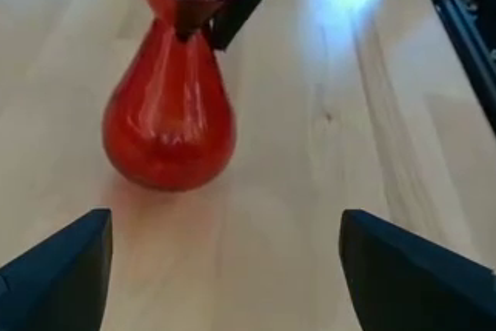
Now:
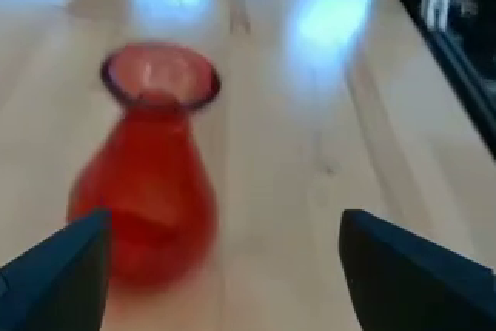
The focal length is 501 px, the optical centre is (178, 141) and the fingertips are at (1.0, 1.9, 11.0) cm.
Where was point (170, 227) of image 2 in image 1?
[189, 143]
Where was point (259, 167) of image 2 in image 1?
[267, 111]
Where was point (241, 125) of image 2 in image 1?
[252, 74]
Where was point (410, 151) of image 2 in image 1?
[407, 106]
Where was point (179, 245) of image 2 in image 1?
[195, 162]
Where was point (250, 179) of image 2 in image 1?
[258, 121]
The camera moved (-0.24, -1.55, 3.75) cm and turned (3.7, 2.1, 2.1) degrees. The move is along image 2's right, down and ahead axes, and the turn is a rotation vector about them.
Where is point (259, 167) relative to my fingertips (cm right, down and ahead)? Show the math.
Same point in image 1: (267, 111)
Lens distortion: small
Corrected for the turn = (267, 111) rotated by (-3.7, -2.1, -2.1) degrees = (247, 141)
Parallax in y = 141 - 167 = -26 px
Pixels from centre = 141 - 141 = 0 px
Depth = (focal length × move down - pixels from centre × move ahead) / parallax = (501 × (-1.55) - 0 × 3.75) / (-26) = (-776.55 - 0) / (-26) = -776.55 / (-26) = 29.9 cm
Right of the camera = (x - centre x) × depth / focal length = (259 - 178) × 29.9 / 501 = 4.8 cm
Down from the camera = (y - centre y) × depth / focal length = (167 - 141) × 29.9 / 501 = 1.6 cm
From the fingertips = (right, down, depth) - fingertips = (4.8, 1.6, 29.9) - (1.0, 1.9, 11.0) = (3.8, -0.3, 18.9) cm
If I closed now, would that point be between the fingertips? no
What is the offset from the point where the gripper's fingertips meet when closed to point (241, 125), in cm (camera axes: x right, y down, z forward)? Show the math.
Same point in image 1: (252, 74)
Lens distortion: small
Corrected for the turn = (252, 74) rotated by (-3.7, -2.1, -2.1) degrees = (231, 105)
Parallax in y = 105 - 125 = -20 px
Pixels from centre = 105 - 141 = -36 px
Depth = (focal length × move down - pixels from centre × move ahead) / parallax = (501 × (-1.55) - (-36) × 3.75) / (-20) = (-776.55 - (-135)) / (-20) = -641.55 / (-20) = 32.1 cm
Right of the camera = (x - centre x) × depth / focal length = (241 - 178) × 32.1 / 501 = 4.0 cm
Down from the camera = (y - centre y) × depth / focal length = (125 - 141) × 32.1 / 501 = -1.0 cm
From the fingertips = (right, down, depth) - fingertips = (4.0, -1.0, 32.1) - (1.0, 1.9, 11.0) = (3.0, -2.9, 21.1) cm
If I closed now, would that point be between the fingertips? no
